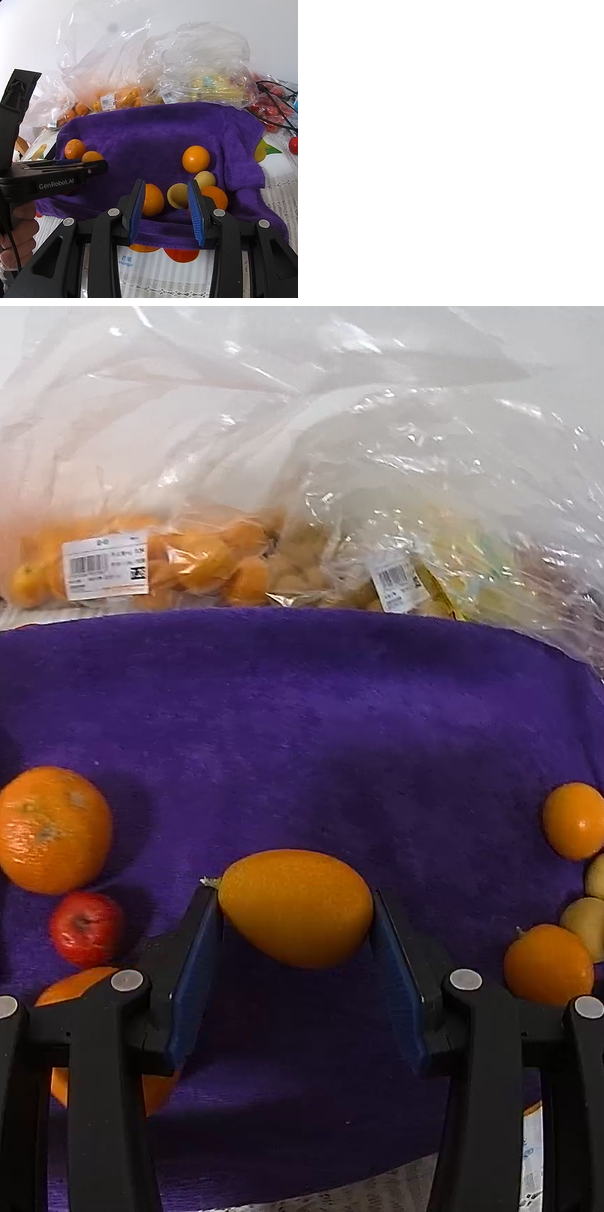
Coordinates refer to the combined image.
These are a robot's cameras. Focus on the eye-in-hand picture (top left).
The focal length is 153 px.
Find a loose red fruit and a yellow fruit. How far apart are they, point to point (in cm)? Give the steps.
Loose red fruit: pixel (295, 145), depth ≈ 16.8 cm
Yellow fruit: pixel (177, 196), depth ≈ 14.9 cm
Gap in the image plane ≈ 19.1 cm
Depth gap = 16.8 − 14.9 = 1.9 cm
Distance = √(gap in the image plane² + depth gap²) = √(19.1² + 1.9²) = 19.2 cm
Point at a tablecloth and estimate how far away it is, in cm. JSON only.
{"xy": [287, 199], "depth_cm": 13.2}
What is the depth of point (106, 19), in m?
0.292
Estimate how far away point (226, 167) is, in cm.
16.7
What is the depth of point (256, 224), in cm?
6.1
